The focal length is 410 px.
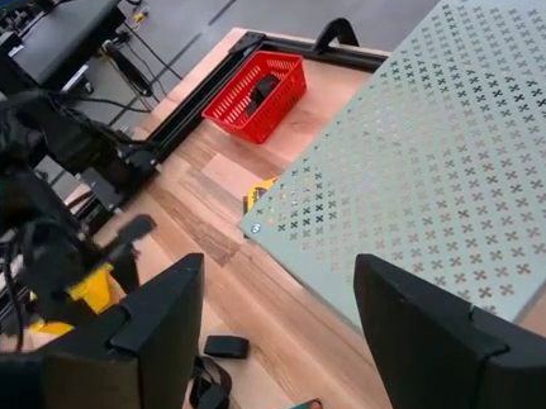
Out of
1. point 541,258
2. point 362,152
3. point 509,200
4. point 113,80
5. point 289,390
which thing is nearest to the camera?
point 541,258

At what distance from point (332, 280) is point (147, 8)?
4703mm

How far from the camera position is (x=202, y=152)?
713 millimetres

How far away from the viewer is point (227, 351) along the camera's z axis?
44.8cm

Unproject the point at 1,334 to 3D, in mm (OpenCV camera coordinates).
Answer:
(-477, 230, 688)

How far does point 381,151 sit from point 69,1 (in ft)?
4.453

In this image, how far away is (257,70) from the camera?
0.706 metres

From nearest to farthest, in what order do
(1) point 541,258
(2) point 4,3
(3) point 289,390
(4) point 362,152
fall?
(1) point 541,258, (4) point 362,152, (3) point 289,390, (2) point 4,3

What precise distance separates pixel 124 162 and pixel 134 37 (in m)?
3.599

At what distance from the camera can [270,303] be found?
1.570ft

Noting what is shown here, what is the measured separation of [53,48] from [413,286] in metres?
1.214

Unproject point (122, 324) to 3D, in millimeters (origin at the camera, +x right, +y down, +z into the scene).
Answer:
(-24, 19, 64)

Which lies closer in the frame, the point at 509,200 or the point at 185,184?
the point at 509,200

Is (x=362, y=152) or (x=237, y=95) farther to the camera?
(x=237, y=95)

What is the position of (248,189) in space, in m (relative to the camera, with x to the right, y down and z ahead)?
(-0.034, -0.021, 0.560)

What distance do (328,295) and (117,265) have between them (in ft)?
0.762

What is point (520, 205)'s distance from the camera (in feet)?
0.895

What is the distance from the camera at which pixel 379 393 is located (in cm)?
37.5

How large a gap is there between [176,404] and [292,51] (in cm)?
73.0

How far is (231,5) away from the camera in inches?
127.92

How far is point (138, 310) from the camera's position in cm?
7.0

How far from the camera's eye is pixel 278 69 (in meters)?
0.682
